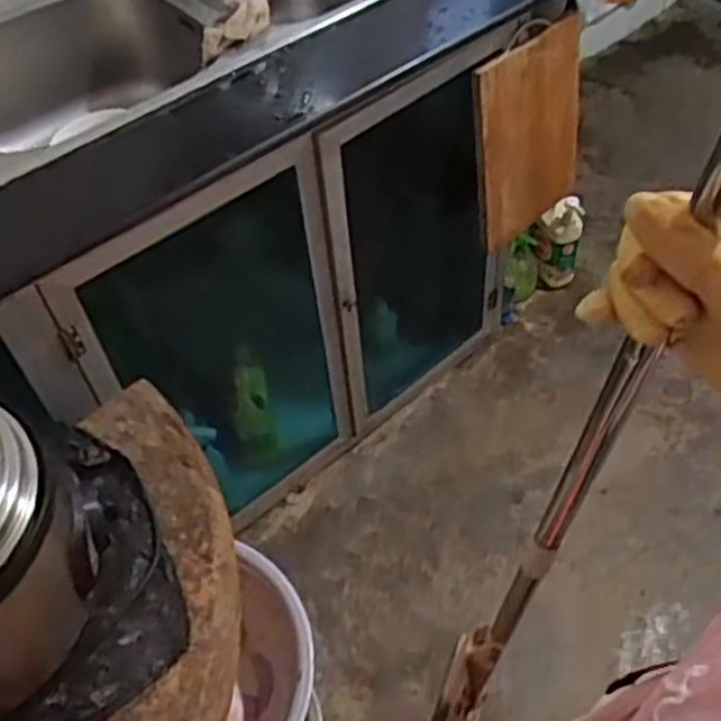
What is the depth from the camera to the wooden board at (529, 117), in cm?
141.8
